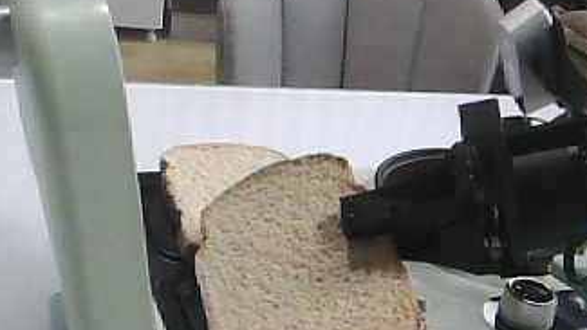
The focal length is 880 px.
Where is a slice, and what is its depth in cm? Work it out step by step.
Location: (307, 305)
Opposite edges: (202, 296), (393, 246)
Size in pixels = √((393 − 202)² + (296 − 246)²) = 197 px
Physical size ≈ 10.1 cm
Distance = focal length × physical size / size in pixels = 880 × 10.1 / 197 = 45.1 cm
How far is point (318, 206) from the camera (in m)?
0.487
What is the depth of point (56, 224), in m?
0.347
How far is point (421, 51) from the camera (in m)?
1.490
